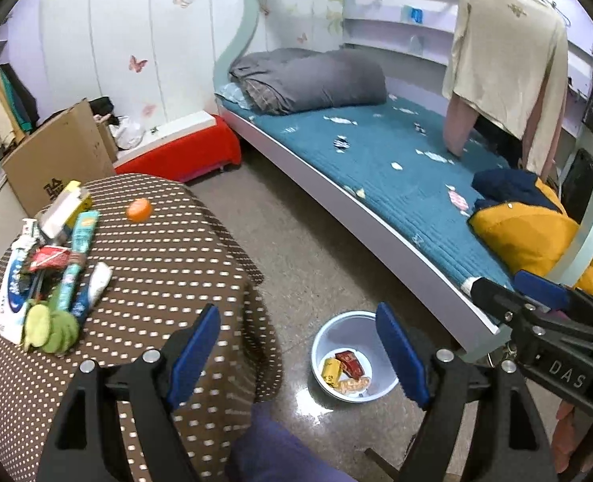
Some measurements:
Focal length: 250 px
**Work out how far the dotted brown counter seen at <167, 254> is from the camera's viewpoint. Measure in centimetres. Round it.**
About 20 centimetres

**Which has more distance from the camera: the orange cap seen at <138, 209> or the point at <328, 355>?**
The point at <328, 355>

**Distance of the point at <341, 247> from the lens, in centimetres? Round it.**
About 111 centimetres

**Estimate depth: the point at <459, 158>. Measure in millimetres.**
About 885 millimetres

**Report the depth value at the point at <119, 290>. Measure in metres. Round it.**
About 0.18 metres

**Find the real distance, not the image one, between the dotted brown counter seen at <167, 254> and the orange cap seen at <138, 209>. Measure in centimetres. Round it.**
About 8 centimetres

